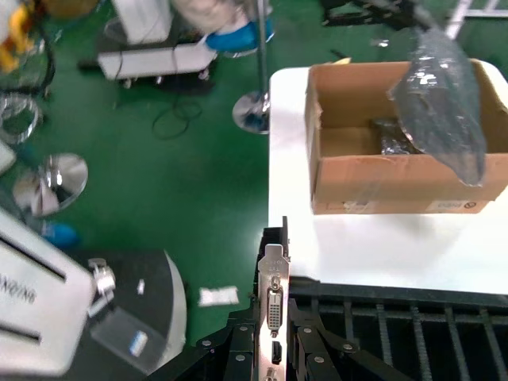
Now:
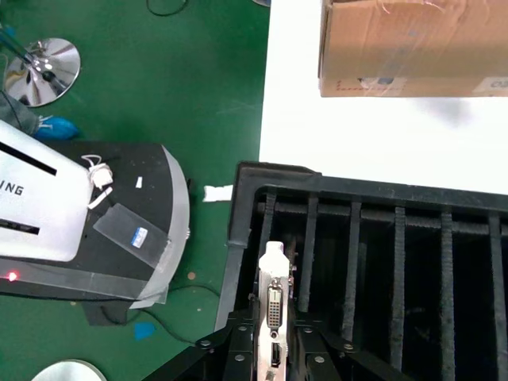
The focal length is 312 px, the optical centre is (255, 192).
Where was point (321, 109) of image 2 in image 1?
[314, 225]
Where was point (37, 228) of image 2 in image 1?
[39, 337]
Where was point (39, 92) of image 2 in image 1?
[43, 202]
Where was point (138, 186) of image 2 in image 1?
[140, 290]
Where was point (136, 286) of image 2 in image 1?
out of view
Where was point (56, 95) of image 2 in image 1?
[60, 205]
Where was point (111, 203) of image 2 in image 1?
[112, 309]
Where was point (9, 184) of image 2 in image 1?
[22, 289]
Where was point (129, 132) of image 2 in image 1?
[128, 238]
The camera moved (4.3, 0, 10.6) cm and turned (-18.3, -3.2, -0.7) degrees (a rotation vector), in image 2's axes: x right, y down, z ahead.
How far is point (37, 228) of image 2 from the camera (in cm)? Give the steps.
Match in image 1: (39, 337)
Lens distortion: small
Corrected for the turn = (39, 337) rotated by (18.3, 3.2, 0.7) degrees = (80, 223)
Parallax in x = 80 - 37 = 43 px
Pixels from centre = 80 - 255 = -175 px
Depth = (focal length × move right - pixels from centre × move ahead) / parallax = (312 × 4.3 - (-175) × 10.6) / 43 = (1341.6 - (-1855)) / 43 = 3196.6 / 43 = 74.3 cm
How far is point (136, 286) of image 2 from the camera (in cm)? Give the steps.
Match in image 1: out of view, so can't triangulate
Estimated depth ≈ 84.7 cm
